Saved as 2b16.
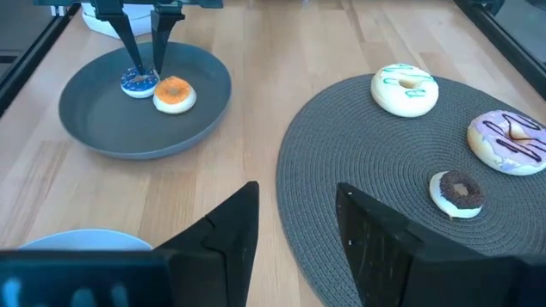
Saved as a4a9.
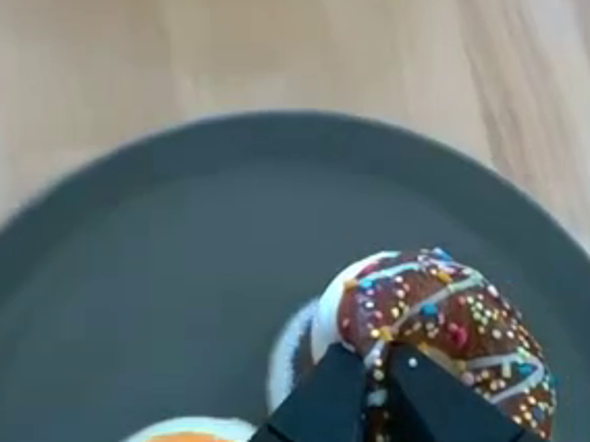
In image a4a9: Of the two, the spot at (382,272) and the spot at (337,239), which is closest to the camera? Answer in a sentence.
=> In the comparison between the spot at (382,272) and the spot at (337,239), the closer to the camera is the spot at (382,272).
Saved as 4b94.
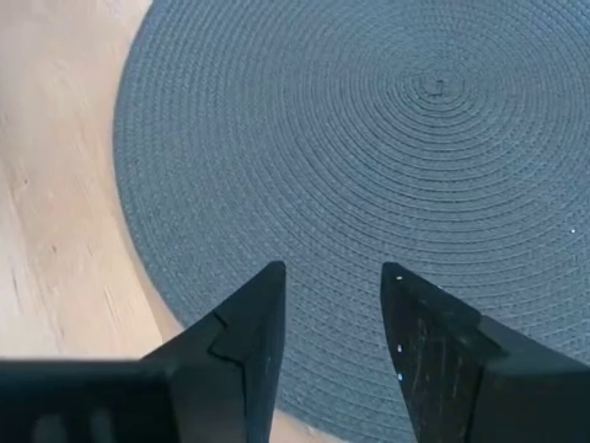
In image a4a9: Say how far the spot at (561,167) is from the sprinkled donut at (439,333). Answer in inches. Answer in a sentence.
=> Taking depth into account, the spot at (561,167) and the sprinkled donut at (439,333) are 5.9 inches apart.
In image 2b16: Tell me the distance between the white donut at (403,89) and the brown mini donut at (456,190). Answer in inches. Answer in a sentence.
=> The actual distance between the white donut at (403,89) and the brown mini donut at (456,190) is close to 5.5 inches.
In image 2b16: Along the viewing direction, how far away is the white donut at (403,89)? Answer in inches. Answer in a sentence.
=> The white donut at (403,89) is at a depth of 13.6 inches.
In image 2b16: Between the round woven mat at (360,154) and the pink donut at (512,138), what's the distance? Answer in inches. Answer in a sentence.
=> The estimated distance from the pink donut at (512,138) to the round woven mat at (360,154) is 6.7 inches.
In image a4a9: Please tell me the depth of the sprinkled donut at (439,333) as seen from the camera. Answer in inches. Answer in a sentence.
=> Along the camera's viewing axis, the sprinkled donut at (439,333) is 4.4 inches out.
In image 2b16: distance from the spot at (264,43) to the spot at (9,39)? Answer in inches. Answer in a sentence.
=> As the crow flies, the spot at (264,43) to the spot at (9,39) is 15.2 inches.
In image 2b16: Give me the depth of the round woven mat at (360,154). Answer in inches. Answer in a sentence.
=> Measured from the camera, the round woven mat at (360,154) is 12.5 inches away.
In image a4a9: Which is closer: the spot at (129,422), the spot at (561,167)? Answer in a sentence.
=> Comparing the spot at (129,422) and the spot at (561,167), the smaller distance from the camera belongs to the spot at (129,422).
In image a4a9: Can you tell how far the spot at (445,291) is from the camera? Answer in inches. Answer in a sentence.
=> Measured from the camera, the spot at (445,291) is 4.5 inches away.
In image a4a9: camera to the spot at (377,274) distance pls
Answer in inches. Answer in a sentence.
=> The spot at (377,274) lies at roughly 4.6 inches from the camera.
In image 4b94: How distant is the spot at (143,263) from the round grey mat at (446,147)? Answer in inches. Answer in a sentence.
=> The vector from the round grey mat at (446,147) to the spot at (143,263) has a length of 6.7 inches.
